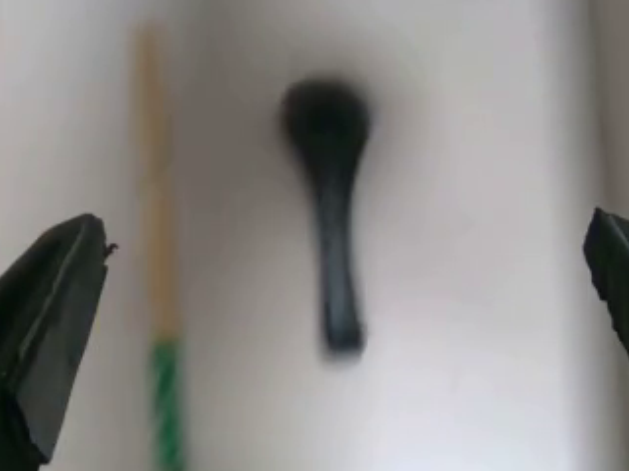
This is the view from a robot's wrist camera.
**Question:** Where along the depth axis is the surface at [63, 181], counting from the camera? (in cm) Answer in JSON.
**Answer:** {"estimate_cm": 34}

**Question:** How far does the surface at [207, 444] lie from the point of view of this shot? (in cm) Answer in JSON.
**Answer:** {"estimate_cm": 34}

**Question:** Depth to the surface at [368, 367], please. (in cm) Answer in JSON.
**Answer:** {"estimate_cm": 34}

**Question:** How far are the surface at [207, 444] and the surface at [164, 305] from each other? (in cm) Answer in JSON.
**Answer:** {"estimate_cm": 8}

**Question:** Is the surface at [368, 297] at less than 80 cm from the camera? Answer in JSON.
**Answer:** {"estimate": true}

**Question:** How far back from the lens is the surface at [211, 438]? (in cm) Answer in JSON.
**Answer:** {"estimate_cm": 34}

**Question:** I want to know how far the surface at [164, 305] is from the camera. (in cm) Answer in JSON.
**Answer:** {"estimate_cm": 35}

